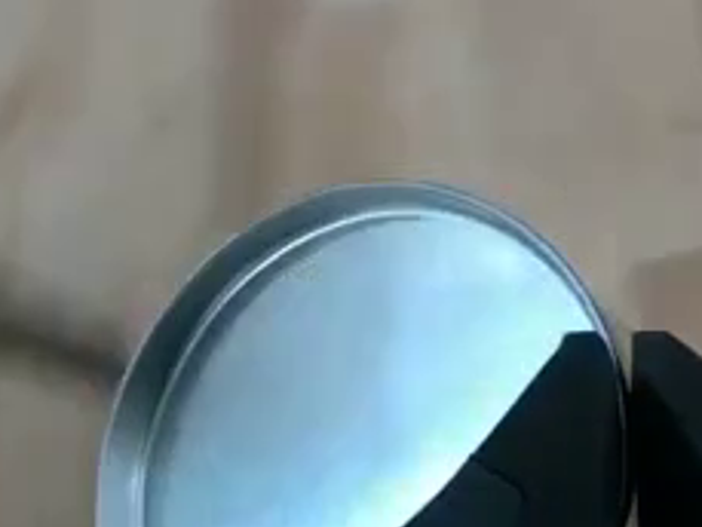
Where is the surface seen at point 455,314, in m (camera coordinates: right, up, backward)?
(0.013, -0.006, -0.125)

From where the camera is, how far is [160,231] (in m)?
0.441

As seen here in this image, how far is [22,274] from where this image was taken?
0.467 metres

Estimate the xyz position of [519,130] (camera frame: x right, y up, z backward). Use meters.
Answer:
(0.066, 0.052, -0.380)

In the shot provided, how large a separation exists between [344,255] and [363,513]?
33mm

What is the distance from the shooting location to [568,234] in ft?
1.166

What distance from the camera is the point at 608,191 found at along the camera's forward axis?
1.162 feet

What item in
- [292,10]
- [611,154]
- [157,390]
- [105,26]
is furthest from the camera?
[105,26]

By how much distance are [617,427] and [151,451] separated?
0.249 ft

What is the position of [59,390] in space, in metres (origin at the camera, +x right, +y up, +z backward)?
(-0.115, -0.051, -0.434)

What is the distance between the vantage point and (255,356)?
0.450ft

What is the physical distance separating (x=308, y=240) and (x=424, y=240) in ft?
0.056

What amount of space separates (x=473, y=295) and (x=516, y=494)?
5.8 centimetres

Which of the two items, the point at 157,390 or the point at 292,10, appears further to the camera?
the point at 292,10

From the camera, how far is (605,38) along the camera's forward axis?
377 mm

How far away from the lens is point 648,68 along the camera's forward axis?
364mm

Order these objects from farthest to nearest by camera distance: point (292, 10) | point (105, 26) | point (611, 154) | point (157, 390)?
point (105, 26), point (292, 10), point (611, 154), point (157, 390)

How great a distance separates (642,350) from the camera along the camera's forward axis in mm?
98

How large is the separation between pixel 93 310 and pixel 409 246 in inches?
13.06

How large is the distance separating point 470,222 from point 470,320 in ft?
0.042

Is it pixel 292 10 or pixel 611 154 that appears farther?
pixel 292 10

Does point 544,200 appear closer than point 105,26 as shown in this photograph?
Yes

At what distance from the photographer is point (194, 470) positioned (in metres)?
0.137
